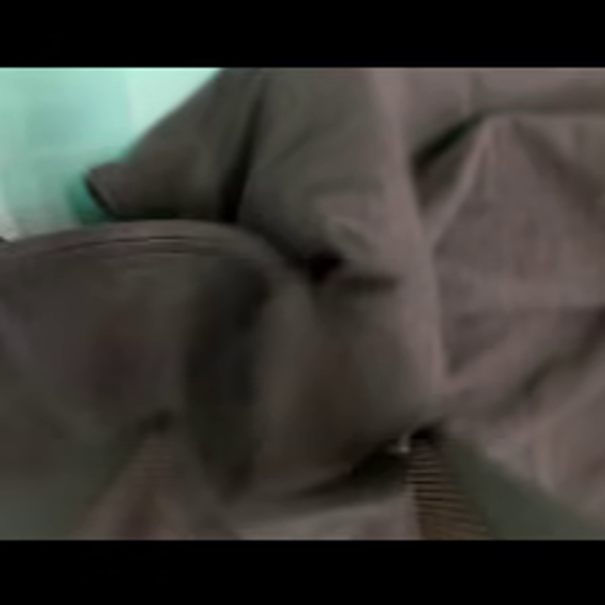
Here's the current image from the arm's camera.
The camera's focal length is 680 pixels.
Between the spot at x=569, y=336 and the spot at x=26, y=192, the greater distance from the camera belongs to the spot at x=569, y=336.
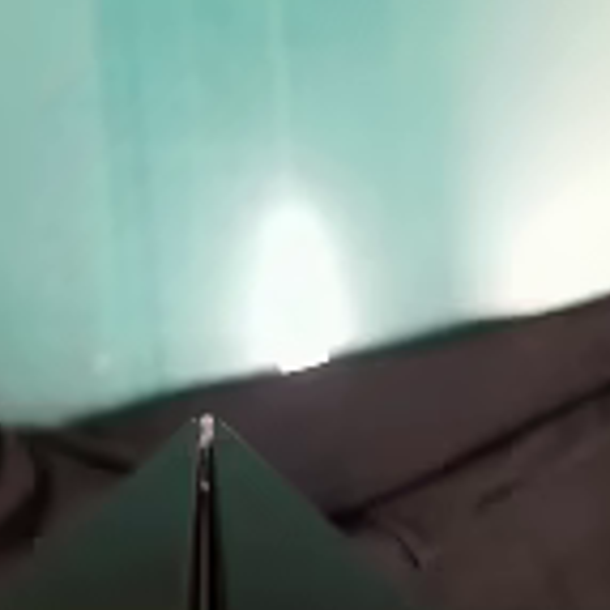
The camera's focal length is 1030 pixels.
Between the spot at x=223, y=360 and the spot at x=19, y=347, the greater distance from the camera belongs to the spot at x=223, y=360.
